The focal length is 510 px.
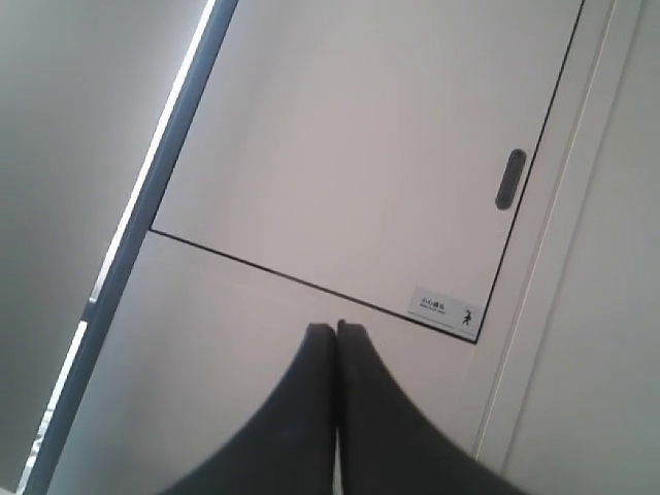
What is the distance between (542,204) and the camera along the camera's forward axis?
0.98 metres

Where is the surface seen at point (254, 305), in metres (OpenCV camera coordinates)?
(-0.147, 0.161, 1.011)

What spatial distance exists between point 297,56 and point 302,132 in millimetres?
163

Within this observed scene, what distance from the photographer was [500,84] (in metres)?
1.01

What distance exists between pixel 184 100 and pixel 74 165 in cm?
24.9

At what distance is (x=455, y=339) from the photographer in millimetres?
971

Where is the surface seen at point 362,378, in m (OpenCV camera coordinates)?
(0.006, 0.028, 0.092)

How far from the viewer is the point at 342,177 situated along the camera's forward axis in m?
1.02

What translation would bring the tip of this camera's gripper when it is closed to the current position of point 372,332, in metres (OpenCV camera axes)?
(0.085, 0.178, 0.867)

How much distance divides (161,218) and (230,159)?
0.19 metres

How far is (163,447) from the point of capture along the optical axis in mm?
984

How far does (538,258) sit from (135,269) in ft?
2.60

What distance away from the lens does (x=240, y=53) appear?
106.9 centimetres

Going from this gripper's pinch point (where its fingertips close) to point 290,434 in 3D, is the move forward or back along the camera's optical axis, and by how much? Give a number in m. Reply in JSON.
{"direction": "back", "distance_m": 0.046}

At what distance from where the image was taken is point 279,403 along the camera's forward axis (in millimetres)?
83

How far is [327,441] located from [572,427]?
102.2cm

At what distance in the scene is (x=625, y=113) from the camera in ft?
3.24

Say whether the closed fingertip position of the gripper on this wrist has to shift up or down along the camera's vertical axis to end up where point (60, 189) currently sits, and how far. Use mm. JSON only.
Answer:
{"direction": "up", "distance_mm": 95}

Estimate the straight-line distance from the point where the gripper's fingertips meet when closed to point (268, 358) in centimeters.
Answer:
91.2

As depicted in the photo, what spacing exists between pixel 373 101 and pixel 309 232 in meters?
0.29

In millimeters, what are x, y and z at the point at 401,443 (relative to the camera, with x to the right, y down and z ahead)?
(10, 30, 71)

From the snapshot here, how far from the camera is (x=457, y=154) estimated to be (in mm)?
1004
